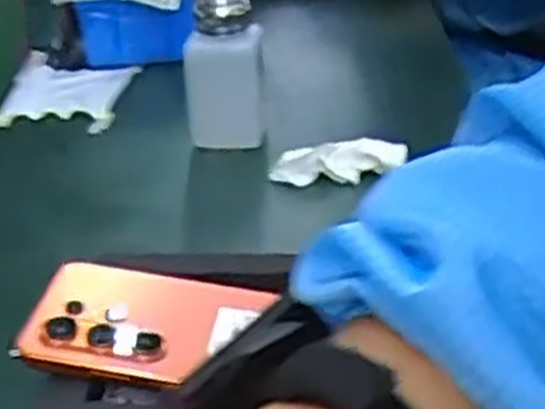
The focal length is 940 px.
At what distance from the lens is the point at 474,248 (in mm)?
302

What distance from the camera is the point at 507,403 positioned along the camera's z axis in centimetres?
29.0

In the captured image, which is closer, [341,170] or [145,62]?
[341,170]

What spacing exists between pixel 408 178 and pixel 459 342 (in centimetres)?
8.2

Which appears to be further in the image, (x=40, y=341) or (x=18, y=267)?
(x=18, y=267)

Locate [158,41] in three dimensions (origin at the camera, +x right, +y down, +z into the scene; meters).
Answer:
(-0.101, -0.144, 0.823)

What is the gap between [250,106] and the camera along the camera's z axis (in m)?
0.713

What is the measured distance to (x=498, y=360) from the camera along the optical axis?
0.290m

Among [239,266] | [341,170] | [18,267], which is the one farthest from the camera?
[341,170]

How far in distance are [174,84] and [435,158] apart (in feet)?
1.626

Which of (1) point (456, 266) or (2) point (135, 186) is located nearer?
(1) point (456, 266)

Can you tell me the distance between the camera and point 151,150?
2.369 ft

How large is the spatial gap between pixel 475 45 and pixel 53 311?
87.3 cm

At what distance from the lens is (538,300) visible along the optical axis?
306 mm

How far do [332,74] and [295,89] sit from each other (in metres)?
0.057

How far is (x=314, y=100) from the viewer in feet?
3.298

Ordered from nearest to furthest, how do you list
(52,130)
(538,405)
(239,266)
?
(538,405) → (239,266) → (52,130)

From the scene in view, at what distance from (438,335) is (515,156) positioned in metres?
0.087

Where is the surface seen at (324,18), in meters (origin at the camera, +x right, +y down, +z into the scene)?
(0.052, -0.188, 0.950)

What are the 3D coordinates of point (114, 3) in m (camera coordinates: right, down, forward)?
(-0.137, -0.175, 0.809)

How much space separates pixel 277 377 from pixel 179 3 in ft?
1.817

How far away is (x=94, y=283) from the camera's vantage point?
46.0 centimetres

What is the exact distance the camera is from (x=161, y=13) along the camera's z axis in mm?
815
